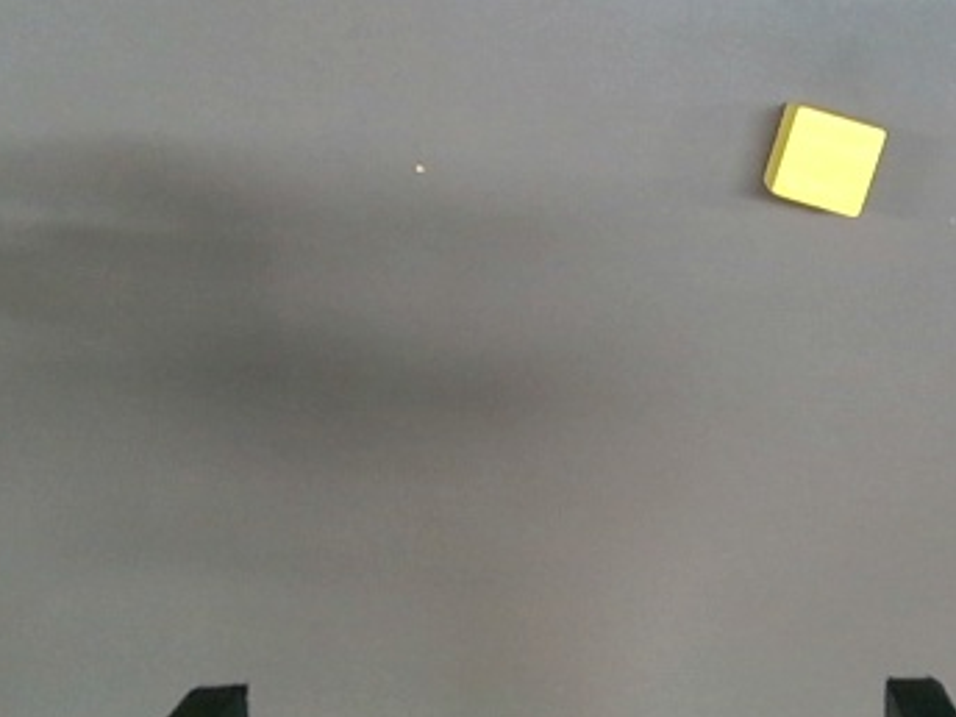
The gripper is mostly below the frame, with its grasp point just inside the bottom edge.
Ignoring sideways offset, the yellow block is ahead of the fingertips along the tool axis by 42.4 centimeters.
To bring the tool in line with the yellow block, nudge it right.
